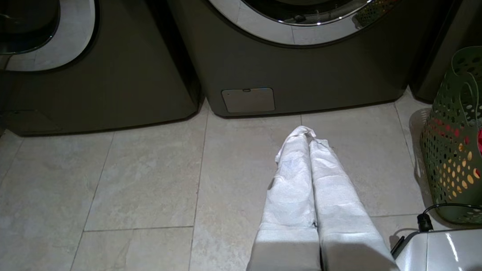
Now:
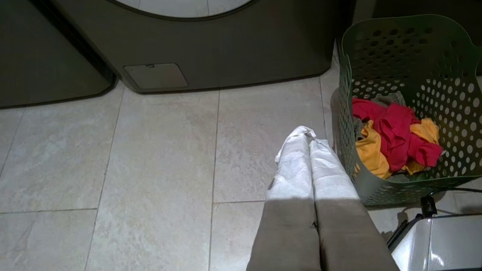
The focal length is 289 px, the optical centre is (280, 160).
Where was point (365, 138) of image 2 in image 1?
[459, 155]
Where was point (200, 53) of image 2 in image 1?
[297, 79]
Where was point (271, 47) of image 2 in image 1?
[361, 73]
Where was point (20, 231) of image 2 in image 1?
[118, 249]
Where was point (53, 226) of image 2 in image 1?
[150, 243]
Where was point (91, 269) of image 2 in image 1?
out of view
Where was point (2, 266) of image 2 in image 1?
out of view
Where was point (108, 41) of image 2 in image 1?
[218, 67]
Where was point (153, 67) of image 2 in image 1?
[249, 92]
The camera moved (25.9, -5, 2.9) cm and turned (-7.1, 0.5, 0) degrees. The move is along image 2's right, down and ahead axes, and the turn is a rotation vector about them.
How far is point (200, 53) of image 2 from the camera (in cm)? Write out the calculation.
Same point in image 1: (297, 79)
Lens distortion: small
With the camera's turn undone = (297, 79) rotated by (7.1, -0.5, 0) degrees = (295, 39)
Disparity in x = 295 - 200 = 95 px
Pixels from centre = 295 - 280 = 15 px
Depth = (focal length · move right - pixels from centre · move ahead) / disparity = (289 · 25.9 - 15 · 2.9) / 95 = (7485.1 - 43.5) / 95 = 7441.6 / 95 = 78.3 cm
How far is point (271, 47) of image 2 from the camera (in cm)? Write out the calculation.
Same point in image 1: (361, 73)
Lens distortion: small
With the camera's turn undone = (361, 73) rotated by (7.1, -0.5, 0) degrees = (362, 32)
Disparity in x = 362 - 271 = 91 px
Pixels from centre = 362 - 280 = 82 px
Depth = (focal length · move right - pixels from centre · move ahead) / disparity = (289 · 25.9 - 82 · 2.9) / 91 = (7485.1 - 237.8) / 91 = 7247.3 / 91 = 79.6 cm
